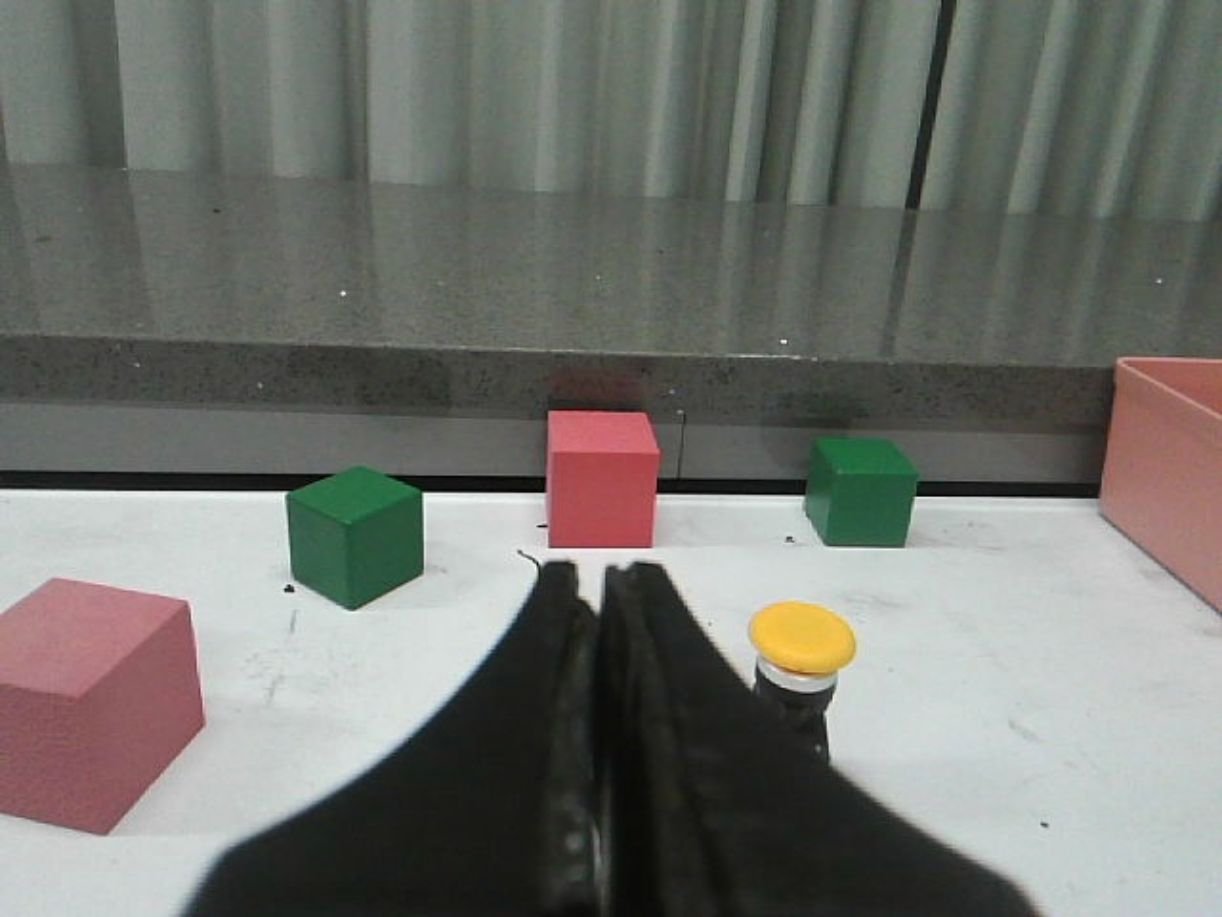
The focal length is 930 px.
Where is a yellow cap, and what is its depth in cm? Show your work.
Location: (804, 639)
Opposite edges: (751, 627), (854, 648)
Size in the image = sqrt((854 - 751)^2 + (648 - 627)^2) = 105 px
Real size: about 3.5 cm
Distance from the camera = focal length * real size / size in the image = 930 * 3.5 / 105 = 31.0 cm
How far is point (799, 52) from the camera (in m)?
1.006
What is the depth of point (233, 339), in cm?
53.5
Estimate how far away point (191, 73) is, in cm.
99.8
